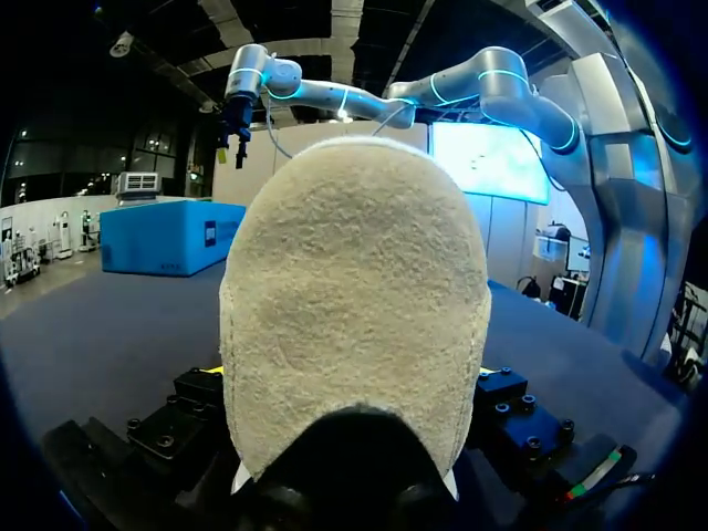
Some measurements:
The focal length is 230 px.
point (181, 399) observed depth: 6cm
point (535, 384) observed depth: 13cm
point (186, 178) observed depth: 440cm
